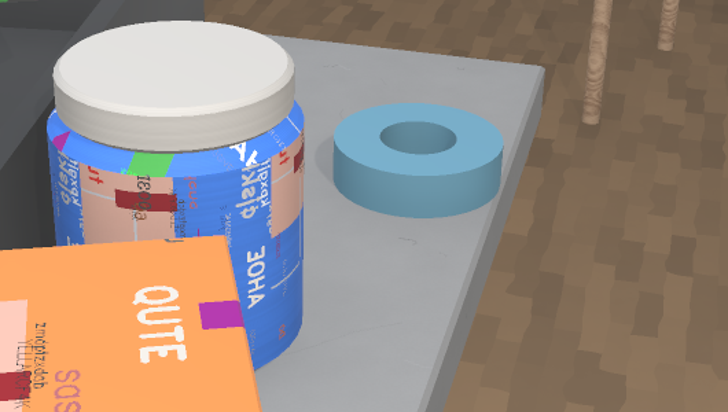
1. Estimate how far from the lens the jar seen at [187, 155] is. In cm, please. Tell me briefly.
It's 40.6 cm away.
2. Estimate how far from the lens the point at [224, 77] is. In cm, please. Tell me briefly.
It's 41.9 cm away.
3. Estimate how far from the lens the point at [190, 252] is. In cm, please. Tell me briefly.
It's 38.3 cm away.
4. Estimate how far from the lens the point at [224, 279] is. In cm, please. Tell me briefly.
It's 37.0 cm away.
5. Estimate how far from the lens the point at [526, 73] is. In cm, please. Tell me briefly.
It's 68.8 cm away.
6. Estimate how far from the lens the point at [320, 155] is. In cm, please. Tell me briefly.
It's 60.0 cm away.
